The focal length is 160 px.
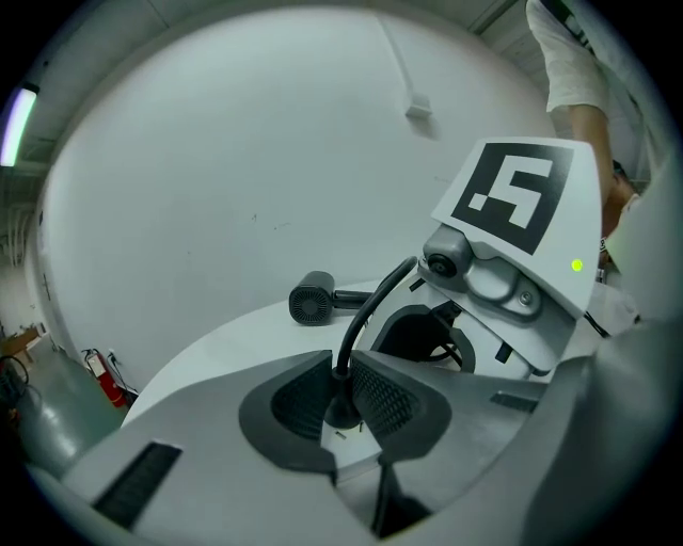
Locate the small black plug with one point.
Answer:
(342, 410)

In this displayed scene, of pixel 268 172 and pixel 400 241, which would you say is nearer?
pixel 268 172

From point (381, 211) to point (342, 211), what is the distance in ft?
0.380

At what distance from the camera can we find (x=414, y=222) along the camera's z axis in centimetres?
46.3

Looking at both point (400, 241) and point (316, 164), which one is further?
point (400, 241)

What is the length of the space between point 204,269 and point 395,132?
72.4cm

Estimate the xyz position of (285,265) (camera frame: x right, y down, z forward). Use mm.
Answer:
(-158, -19, 436)

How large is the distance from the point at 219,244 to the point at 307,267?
10.62 inches

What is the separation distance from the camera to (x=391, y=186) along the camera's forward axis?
43.3 centimetres

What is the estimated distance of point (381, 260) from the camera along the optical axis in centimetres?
47.3

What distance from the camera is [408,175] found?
433 millimetres

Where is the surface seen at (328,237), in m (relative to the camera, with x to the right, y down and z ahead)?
(-0.038, -0.096, 0.438)

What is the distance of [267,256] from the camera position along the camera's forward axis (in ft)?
1.390

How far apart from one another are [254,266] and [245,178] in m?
0.248

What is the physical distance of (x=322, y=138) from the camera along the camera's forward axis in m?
0.377

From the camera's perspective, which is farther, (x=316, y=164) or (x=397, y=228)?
(x=397, y=228)

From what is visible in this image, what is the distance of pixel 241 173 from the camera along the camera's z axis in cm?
36.5

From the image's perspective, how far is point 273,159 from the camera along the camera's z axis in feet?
1.219
